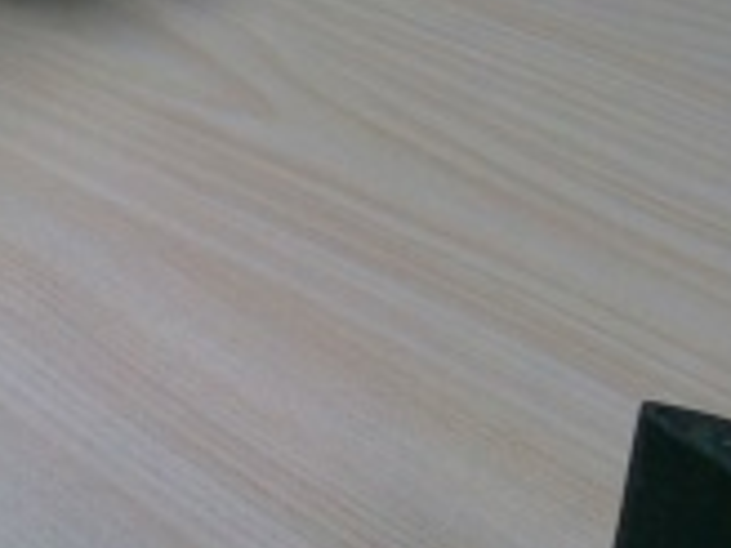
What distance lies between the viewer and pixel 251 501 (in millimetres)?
151

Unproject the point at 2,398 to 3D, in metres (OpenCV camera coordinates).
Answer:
(-0.060, 0.020, 0.152)

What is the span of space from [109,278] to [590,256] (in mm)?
101

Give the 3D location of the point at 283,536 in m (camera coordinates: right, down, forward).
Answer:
(-0.013, 0.040, 0.147)

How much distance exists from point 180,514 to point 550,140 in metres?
0.14

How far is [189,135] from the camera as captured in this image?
21.6 centimetres

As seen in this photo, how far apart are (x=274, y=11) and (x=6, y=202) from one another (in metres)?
0.11

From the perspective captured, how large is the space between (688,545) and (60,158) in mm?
150

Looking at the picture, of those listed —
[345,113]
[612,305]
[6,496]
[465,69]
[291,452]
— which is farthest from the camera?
[465,69]

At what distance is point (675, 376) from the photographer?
0.646 feet

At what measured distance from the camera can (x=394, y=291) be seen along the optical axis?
0.639 ft

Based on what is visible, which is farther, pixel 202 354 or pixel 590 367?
pixel 590 367

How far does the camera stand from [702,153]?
25.8 centimetres

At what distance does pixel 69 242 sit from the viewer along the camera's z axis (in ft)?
0.60

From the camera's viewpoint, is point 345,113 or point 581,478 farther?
point 345,113

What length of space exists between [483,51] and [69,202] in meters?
0.13

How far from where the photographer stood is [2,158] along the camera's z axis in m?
0.20

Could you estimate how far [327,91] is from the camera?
0.24 meters

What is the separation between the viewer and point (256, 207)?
0.20 meters

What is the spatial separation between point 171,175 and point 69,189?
22 millimetres

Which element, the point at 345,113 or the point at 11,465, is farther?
the point at 345,113

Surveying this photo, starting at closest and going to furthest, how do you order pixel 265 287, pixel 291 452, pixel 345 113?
pixel 291 452, pixel 265 287, pixel 345 113

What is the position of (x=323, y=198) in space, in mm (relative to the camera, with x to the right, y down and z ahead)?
(-10, -16, 211)
